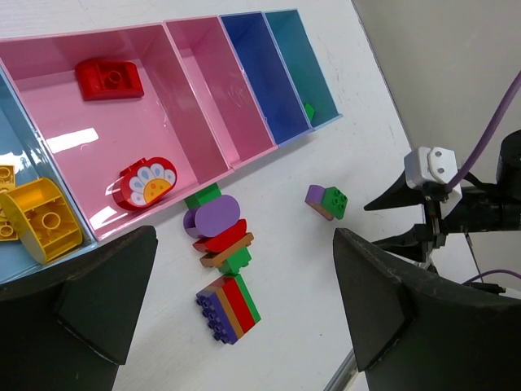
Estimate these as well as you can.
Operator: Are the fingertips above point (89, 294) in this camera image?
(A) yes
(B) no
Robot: (A)
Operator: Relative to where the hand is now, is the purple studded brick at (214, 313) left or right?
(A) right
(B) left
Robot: (B)
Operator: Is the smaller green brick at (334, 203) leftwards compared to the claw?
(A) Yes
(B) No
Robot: (B)
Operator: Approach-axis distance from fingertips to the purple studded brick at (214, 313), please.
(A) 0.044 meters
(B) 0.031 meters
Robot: (A)
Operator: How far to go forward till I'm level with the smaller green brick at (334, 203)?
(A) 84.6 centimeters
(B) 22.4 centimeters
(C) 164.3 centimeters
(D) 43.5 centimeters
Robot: (B)
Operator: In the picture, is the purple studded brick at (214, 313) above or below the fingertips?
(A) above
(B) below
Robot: (B)
